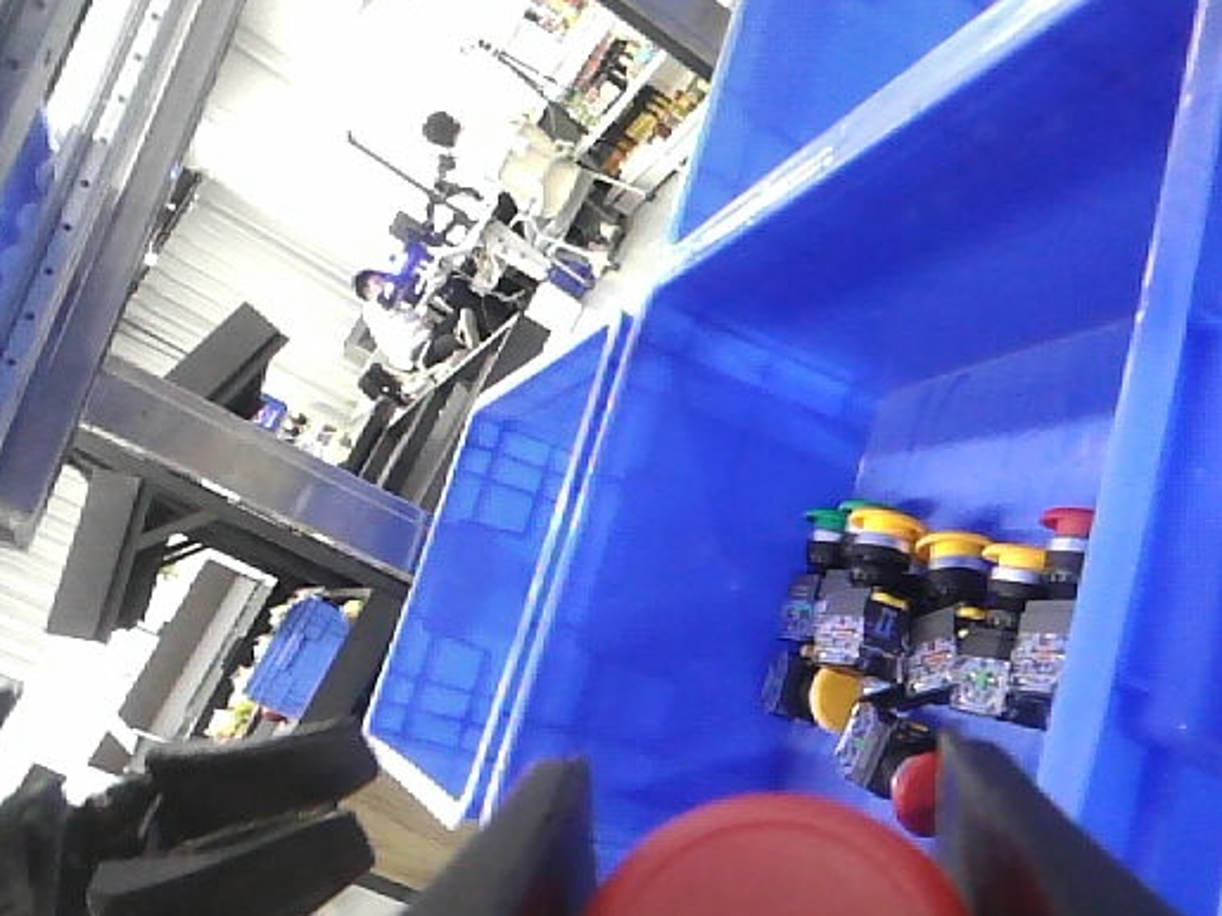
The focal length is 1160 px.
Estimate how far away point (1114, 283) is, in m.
0.49
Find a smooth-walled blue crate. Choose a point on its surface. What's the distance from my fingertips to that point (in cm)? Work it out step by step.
Where the fingertips would meet: at (765, 836), depth ≈ 11.7 cm
Smooth-walled blue crate: at (504, 509), depth ≈ 105.4 cm
Forward = object depth − fingertip depth = 105.4 − 11.7 = 93.7 cm
Right of the fingertips ≈ -23.2 cm
Down from the fingertips ≈ -4.3 cm
Straight-line distance = √(forward² + right² + down²) = √(93.7² + (-23.2)² + (-4.3)²) = 96.6 cm
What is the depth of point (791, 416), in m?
0.70
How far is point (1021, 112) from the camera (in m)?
0.39
